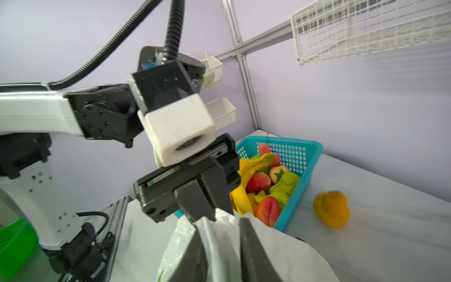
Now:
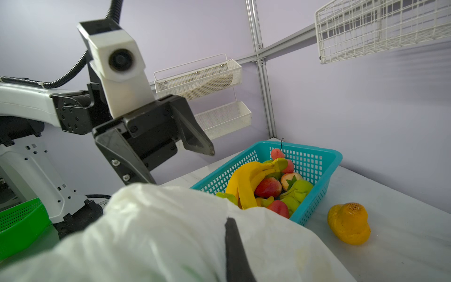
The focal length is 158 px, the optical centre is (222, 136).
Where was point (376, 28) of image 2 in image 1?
[346, 25]
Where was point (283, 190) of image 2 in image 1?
[272, 183]
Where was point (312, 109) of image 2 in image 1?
[293, 101]
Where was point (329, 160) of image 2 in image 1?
[312, 151]
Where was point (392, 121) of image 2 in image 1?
[364, 111]
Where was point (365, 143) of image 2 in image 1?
[342, 131]
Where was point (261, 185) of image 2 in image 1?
[252, 181]
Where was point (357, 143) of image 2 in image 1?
[335, 131]
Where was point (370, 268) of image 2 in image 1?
[351, 245]
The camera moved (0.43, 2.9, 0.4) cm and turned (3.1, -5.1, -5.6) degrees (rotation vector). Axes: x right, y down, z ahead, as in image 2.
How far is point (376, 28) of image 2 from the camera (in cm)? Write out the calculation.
Same point in image 1: (346, 25)
Lens distortion: small, but non-square pixels can throw off triangulation
Depth ≈ 31.3 cm
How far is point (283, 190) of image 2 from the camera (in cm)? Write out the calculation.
Same point in image 1: (272, 183)
Lens distortion: small
Without the rotation = (272, 183) rotated by (-3.1, 5.1, 5.6) degrees = (283, 200)
Parallax in y = 200 - 190 = 10 px
Pixels from centre = 200 - 136 = 64 px
Depth = (focal length × move down - pixels from centre × move ahead) / parallax = (158 × 2.9 - 64 × 0.4) / 10 = (458.2 - 25.6) / 10 = 432.6 / 10 = 43.3 cm
